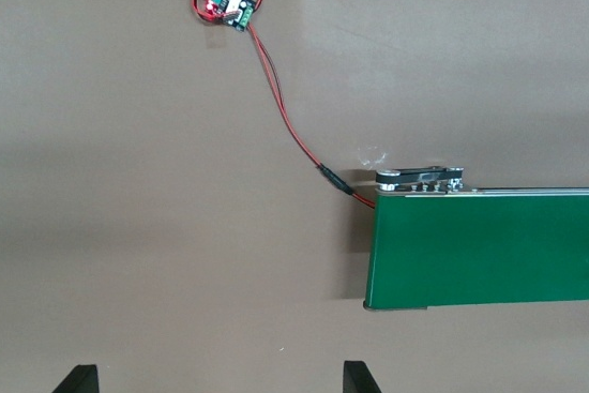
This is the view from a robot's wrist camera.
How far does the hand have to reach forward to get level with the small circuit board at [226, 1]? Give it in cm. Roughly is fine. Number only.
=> 32
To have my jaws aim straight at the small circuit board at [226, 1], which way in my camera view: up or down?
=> up
